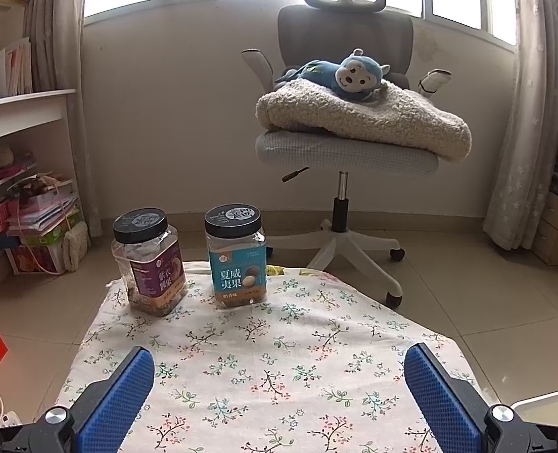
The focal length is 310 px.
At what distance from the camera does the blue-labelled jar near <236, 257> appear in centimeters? approximately 48.9 centimeters
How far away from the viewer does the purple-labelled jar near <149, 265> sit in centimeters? approximately 45.7 centimeters
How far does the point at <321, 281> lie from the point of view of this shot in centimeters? approximately 60.3 centimeters
